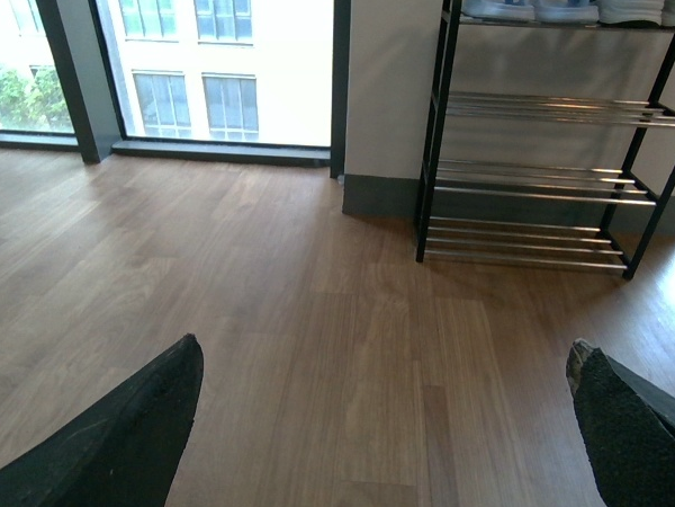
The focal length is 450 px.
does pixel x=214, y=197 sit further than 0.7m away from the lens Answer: Yes
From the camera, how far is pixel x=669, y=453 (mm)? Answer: 70mm
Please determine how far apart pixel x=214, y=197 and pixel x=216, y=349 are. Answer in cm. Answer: 65.7cm
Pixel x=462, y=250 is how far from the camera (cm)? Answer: 107.8cm
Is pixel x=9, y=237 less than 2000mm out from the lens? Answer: Yes
